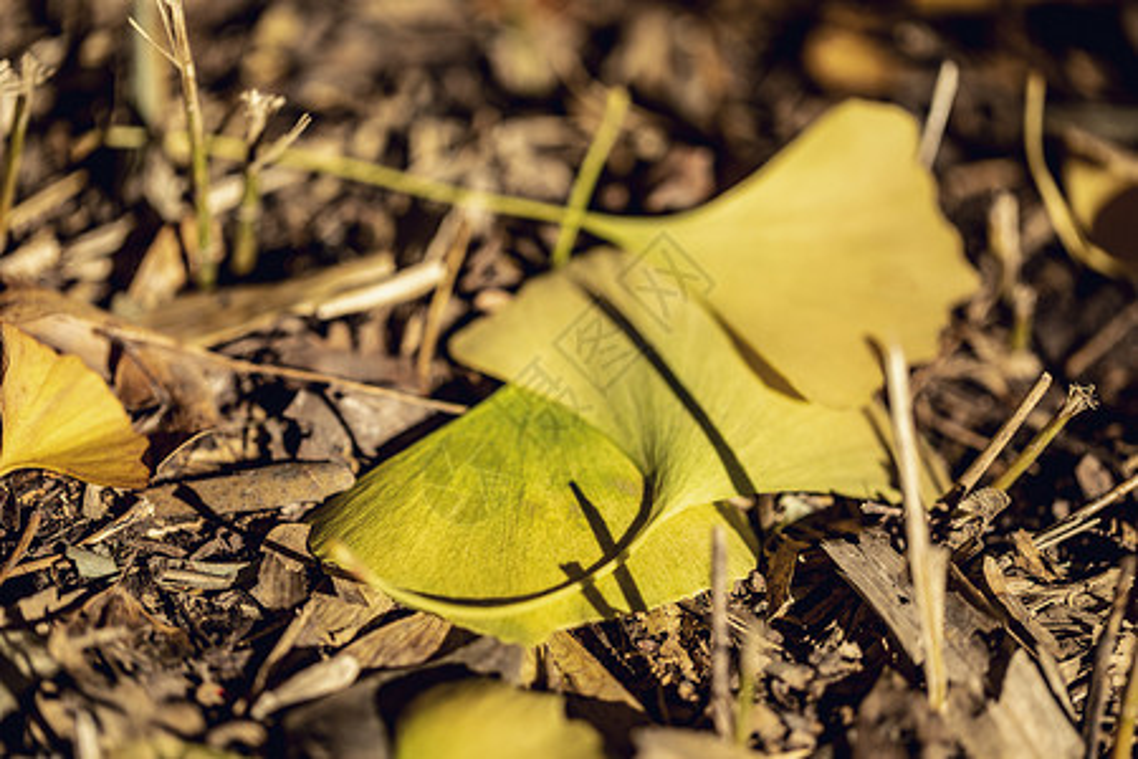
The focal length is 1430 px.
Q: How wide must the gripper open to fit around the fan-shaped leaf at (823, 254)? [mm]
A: 56 millimeters.
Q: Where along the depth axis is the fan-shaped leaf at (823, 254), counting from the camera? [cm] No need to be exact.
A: 22 centimeters.
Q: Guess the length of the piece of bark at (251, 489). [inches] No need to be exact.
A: 1 inch.
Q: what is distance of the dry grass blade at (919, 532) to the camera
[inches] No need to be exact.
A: 7 inches.
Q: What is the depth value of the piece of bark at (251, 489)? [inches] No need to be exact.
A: 8 inches.
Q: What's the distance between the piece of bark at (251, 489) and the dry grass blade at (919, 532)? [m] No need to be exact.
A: 0.09 meters.
